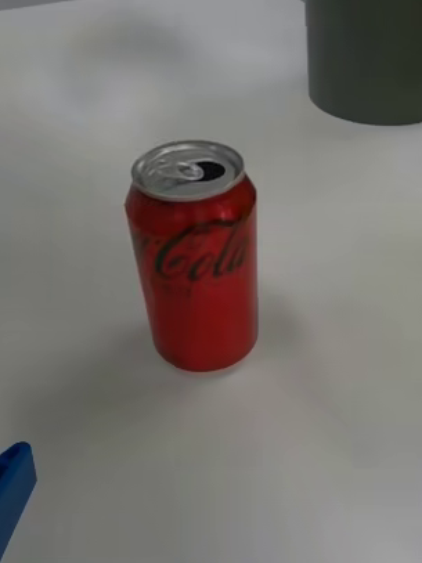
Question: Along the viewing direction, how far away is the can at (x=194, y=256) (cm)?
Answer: about 26.1cm

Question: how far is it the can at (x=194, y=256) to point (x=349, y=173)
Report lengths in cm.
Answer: about 27.5cm

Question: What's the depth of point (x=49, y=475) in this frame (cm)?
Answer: about 27.7cm

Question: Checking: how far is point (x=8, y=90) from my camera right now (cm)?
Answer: about 66.7cm

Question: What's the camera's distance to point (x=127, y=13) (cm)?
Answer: about 88.3cm

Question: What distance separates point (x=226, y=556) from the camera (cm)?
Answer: about 24.1cm

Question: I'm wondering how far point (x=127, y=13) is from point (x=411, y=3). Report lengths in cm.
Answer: about 55.0cm

